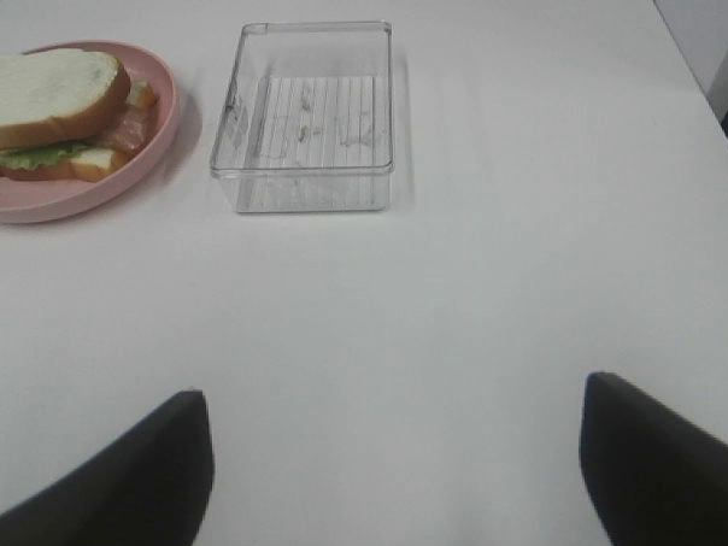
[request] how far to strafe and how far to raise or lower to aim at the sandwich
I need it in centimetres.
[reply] Left: 22.8 cm, up: 2.0 cm
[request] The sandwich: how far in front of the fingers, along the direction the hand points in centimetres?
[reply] 37.5 cm
